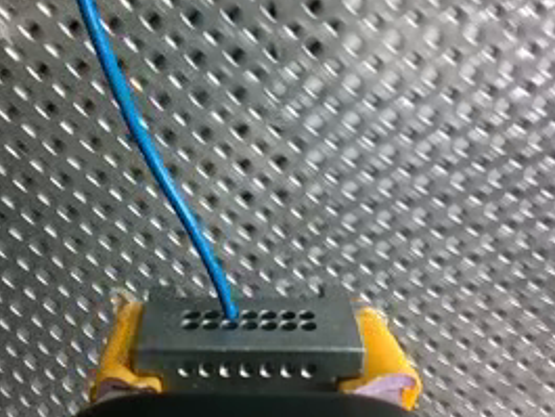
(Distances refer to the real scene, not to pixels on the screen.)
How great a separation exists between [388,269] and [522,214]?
0.265 ft

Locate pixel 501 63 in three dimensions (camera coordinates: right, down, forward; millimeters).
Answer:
(115, -74, 336)

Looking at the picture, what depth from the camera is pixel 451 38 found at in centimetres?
32.9

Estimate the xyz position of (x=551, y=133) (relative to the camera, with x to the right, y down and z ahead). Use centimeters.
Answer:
(14.7, -4.0, 35.2)

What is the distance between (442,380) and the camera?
16.33 inches

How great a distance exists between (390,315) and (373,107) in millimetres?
130

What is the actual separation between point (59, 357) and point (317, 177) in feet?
0.644

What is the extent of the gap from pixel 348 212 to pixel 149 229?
11.4 centimetres

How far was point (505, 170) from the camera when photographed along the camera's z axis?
14.11 inches

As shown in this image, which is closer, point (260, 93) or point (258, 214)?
point (260, 93)

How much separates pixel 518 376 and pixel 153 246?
24.8cm

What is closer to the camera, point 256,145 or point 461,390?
point 256,145

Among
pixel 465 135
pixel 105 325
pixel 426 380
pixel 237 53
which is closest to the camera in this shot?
pixel 237 53

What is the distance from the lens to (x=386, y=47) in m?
0.328

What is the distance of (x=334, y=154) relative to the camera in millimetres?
347

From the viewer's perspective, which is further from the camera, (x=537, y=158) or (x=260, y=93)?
(x=537, y=158)

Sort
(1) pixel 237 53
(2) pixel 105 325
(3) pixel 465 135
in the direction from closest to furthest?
1. (1) pixel 237 53
2. (3) pixel 465 135
3. (2) pixel 105 325

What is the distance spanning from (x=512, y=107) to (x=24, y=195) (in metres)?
0.268

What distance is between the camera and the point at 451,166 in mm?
356

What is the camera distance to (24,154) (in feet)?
1.096

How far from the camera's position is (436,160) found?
353 millimetres

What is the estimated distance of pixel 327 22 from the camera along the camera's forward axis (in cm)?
32.1

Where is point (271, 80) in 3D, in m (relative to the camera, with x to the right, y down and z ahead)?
(-0.003, -0.066, 0.330)
